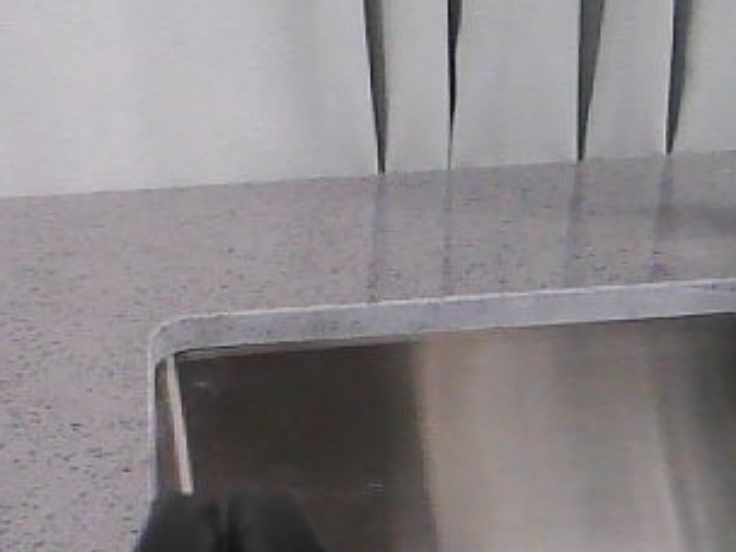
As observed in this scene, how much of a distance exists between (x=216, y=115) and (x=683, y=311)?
0.27 m

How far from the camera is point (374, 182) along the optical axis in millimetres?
653

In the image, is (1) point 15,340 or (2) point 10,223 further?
(2) point 10,223

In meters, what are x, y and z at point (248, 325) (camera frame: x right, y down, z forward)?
(-0.043, 0.018, 0.425)

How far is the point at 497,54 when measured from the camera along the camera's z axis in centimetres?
64.2

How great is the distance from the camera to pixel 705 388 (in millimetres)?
477

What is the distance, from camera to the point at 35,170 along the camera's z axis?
24.86 inches

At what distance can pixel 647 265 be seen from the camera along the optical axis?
1.779 feet

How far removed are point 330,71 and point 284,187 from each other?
0.220 feet

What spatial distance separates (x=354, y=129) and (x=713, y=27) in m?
0.19

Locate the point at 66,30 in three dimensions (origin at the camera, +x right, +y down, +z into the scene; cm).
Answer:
(-15.7, -12.9, 61.1)

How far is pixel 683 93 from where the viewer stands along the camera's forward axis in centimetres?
66.7

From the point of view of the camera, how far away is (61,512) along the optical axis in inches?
14.20

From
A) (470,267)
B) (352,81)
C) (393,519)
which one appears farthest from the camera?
(352,81)

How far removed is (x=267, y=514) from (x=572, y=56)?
0.57m

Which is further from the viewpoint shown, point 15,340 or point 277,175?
point 277,175

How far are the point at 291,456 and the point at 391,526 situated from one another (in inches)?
1.88

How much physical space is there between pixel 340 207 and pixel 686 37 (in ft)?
0.67

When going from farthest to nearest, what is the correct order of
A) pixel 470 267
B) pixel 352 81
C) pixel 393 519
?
pixel 352 81
pixel 470 267
pixel 393 519

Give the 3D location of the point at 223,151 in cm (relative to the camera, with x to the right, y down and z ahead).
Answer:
(-7.8, -6.7, 63.9)

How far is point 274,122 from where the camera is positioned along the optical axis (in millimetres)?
639

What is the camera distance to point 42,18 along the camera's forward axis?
60.7cm

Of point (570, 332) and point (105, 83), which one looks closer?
point (570, 332)
